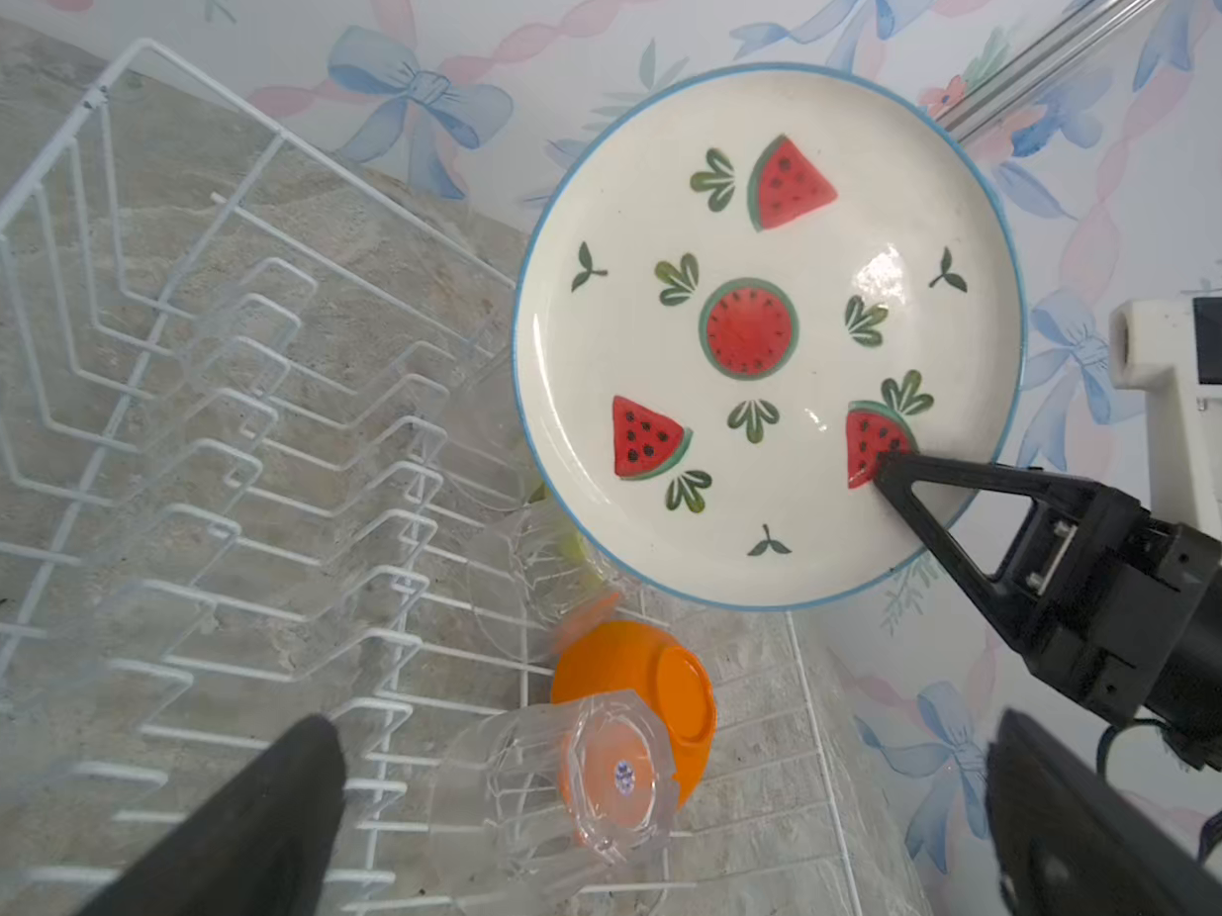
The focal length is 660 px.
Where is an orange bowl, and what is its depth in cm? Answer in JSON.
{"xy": [625, 656], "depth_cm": 39.4}
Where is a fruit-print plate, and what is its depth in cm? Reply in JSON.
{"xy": [771, 301], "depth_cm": 28.9}
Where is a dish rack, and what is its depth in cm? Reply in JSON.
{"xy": [104, 544], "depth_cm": 28.7}
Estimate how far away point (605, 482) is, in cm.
29.0
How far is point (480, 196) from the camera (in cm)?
63.1
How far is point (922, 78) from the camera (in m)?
0.723
